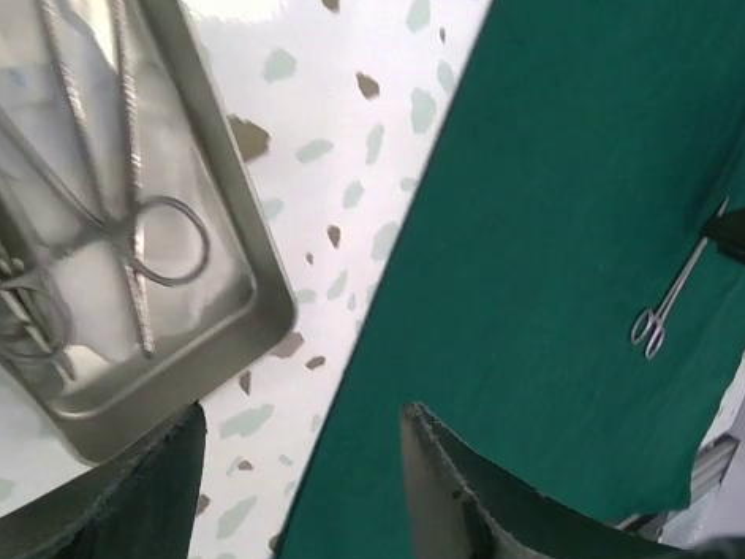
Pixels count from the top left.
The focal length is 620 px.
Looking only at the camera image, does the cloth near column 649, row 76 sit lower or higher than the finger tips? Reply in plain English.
In the camera image, the cloth near column 649, row 76 appears higher than the finger tips.
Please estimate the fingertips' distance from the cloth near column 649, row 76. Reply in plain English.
Around 12.5 in to the cloth near column 649, row 76.
